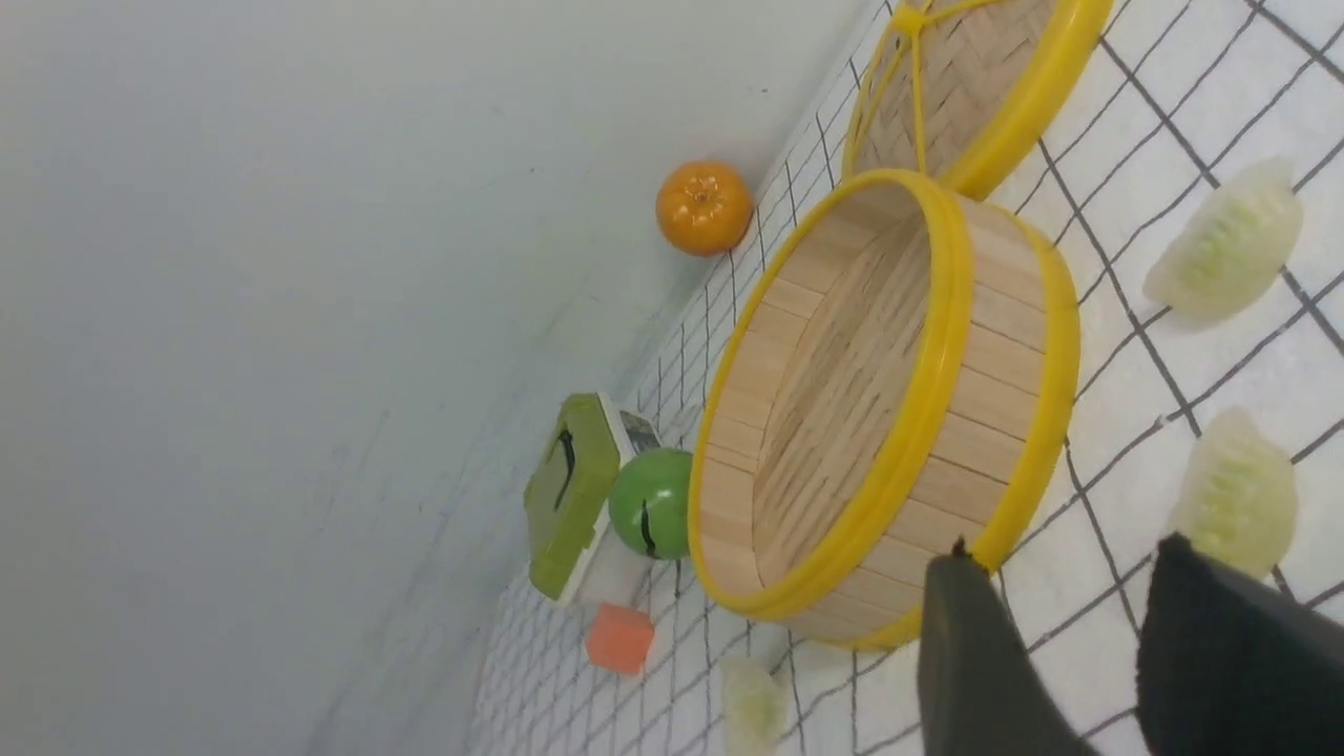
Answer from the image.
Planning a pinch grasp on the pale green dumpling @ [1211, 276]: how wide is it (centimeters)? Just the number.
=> 3.1
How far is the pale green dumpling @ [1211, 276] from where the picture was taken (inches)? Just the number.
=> 11.7
